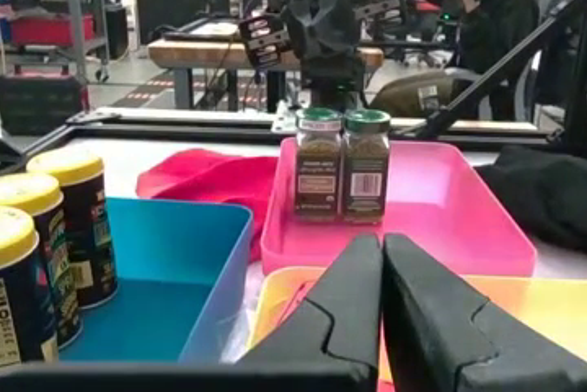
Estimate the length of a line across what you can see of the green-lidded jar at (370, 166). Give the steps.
Physical span: about 4.4 cm
Edges: (342, 165), (388, 167)
Span in pixels = sqrt((388 - 342)^2 + (167 - 165)^2) = 46 px
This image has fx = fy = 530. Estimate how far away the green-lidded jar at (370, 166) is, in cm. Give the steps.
Depth = focal length * physical span / span in pixels = 530 * 4.4 / 46 = 50.7 cm
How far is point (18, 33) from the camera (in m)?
4.24
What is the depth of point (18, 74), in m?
3.45
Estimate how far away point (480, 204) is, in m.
0.47
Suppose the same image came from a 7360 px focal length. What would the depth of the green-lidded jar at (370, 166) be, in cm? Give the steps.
Depth = focal length * physical span / span in pixels = 7360 * 4.4 / 46 = 704.0 cm
